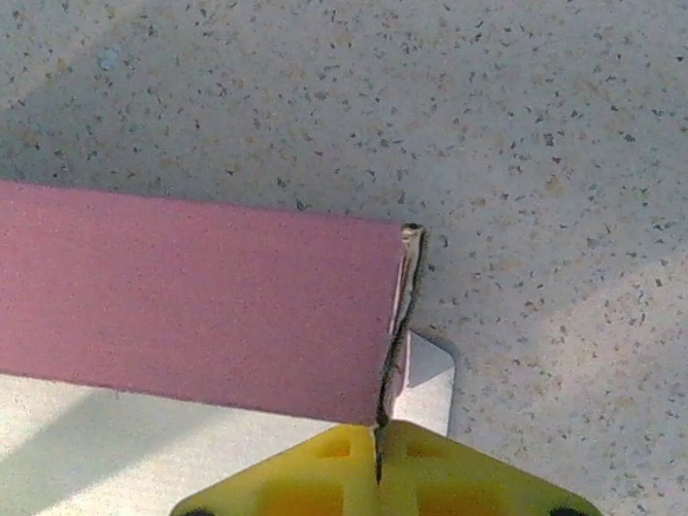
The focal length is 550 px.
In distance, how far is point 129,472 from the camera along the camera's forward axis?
218 mm

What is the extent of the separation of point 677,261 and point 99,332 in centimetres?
18.9

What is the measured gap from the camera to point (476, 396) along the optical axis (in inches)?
7.85

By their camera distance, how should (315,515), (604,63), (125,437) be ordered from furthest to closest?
(125,437), (604,63), (315,515)

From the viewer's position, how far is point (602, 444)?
195mm

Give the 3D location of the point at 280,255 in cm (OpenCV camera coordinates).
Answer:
(-0.8, 0.0, 7.4)

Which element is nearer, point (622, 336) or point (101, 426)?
point (622, 336)

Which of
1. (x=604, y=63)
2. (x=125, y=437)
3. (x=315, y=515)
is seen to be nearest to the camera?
(x=315, y=515)

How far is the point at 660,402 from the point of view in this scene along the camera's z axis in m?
0.191

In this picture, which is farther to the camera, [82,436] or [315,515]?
[82,436]

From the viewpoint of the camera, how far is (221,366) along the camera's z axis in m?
0.072

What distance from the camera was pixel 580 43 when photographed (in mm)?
186

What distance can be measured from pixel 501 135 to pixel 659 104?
0.056m

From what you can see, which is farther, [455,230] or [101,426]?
[101,426]

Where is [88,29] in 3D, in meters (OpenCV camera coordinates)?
(-0.097, -0.087, 0.208)

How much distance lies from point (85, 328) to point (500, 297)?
5.97 inches

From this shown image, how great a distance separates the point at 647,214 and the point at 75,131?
21.5 cm

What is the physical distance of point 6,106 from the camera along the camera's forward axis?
8.43 inches

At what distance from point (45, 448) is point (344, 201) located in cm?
15.5

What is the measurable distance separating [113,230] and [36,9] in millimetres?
182

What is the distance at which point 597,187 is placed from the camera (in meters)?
0.189

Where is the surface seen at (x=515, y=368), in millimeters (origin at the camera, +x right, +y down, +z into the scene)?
(63, 40, 197)

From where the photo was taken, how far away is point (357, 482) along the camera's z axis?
7.0 centimetres
